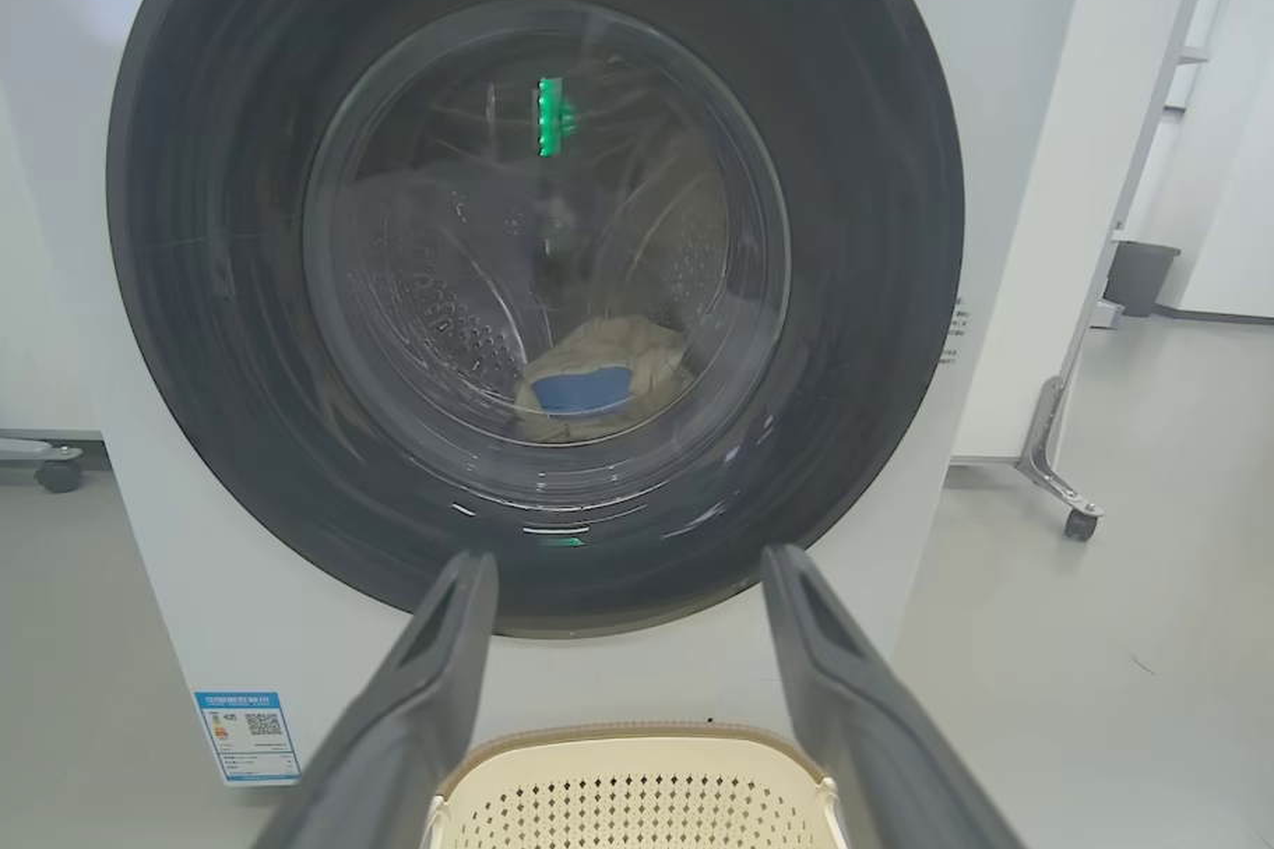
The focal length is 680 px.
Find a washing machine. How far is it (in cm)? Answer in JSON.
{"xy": [531, 226], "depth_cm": 44.8}
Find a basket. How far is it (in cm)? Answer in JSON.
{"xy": [630, 845], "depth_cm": 54.7}
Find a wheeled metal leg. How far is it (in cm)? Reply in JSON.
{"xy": [1034, 461], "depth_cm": 122.9}
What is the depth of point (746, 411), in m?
0.460
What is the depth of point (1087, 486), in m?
1.322
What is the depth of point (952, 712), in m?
0.748
